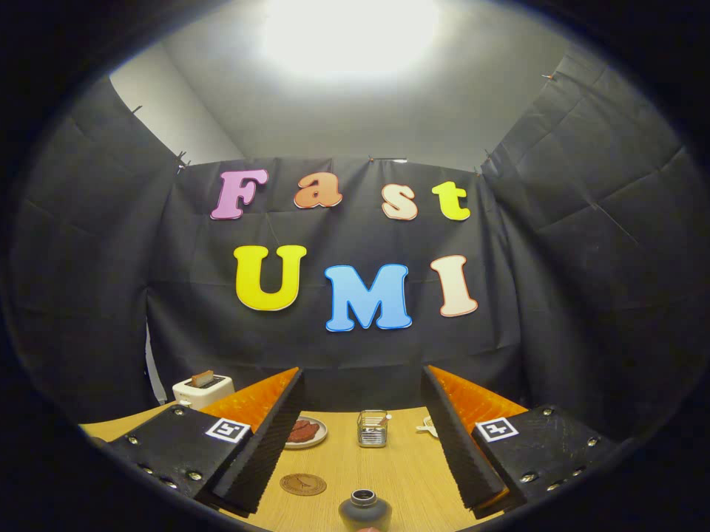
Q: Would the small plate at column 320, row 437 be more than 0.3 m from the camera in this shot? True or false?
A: True.
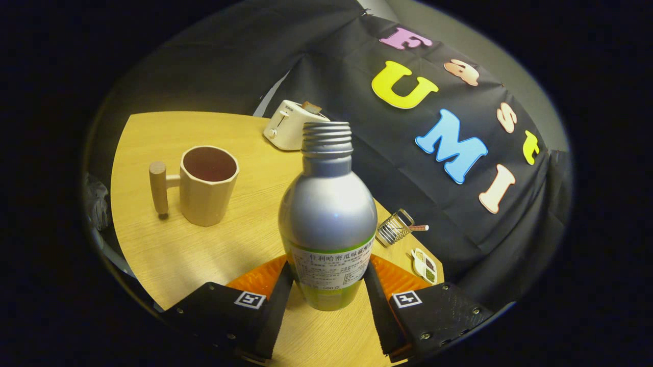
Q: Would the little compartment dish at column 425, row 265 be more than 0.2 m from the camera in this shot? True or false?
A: True.
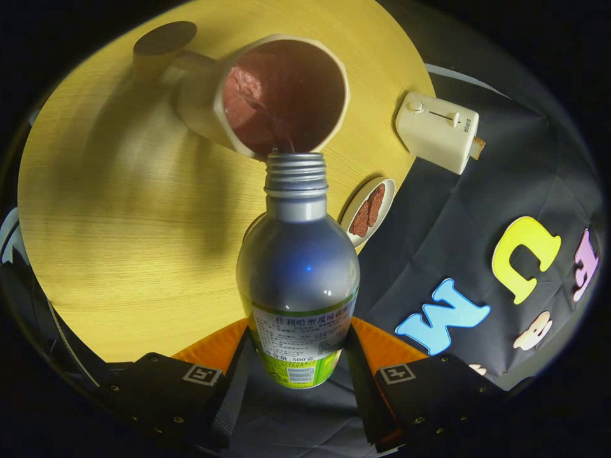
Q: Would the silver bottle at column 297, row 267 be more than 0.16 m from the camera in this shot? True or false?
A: False.
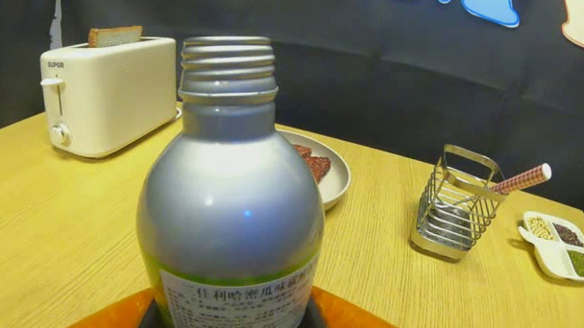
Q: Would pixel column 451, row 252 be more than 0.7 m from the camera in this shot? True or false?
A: False.
